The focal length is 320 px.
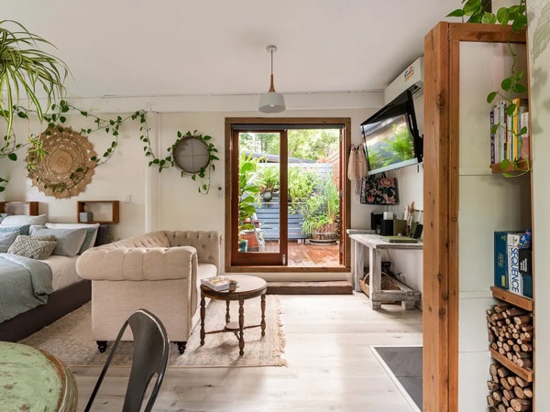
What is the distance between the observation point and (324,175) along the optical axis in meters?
4.76

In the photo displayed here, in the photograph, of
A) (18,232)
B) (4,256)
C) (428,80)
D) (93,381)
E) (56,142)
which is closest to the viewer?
(428,80)

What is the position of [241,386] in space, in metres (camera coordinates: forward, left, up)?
(2.10, 0.22, -1.20)

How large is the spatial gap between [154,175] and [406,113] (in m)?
3.33

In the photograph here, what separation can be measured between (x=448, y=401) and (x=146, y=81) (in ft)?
13.8

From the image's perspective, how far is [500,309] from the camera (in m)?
1.40

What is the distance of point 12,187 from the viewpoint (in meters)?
4.55

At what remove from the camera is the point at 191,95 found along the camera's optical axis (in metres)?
4.41

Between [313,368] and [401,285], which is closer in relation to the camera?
[313,368]

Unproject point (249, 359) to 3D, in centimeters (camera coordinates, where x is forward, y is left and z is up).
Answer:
(244, 19, -118)

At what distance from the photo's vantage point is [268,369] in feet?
7.57

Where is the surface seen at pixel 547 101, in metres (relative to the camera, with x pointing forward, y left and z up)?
(1.15, -0.99, 0.38)

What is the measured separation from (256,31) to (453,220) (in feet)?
7.50

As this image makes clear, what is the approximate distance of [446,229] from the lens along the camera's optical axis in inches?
56.0

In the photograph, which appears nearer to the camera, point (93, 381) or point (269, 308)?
point (93, 381)

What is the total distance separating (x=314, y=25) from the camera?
105 inches

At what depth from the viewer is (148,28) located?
2.72 m

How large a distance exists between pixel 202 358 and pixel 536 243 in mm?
2253

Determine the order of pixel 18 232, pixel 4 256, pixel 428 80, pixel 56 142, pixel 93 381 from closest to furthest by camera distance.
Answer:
pixel 428 80, pixel 93 381, pixel 4 256, pixel 18 232, pixel 56 142

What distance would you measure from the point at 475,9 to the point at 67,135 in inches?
195

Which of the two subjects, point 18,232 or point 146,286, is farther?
point 18,232

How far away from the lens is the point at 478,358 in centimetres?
146

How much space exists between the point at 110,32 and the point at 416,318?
13.2 ft
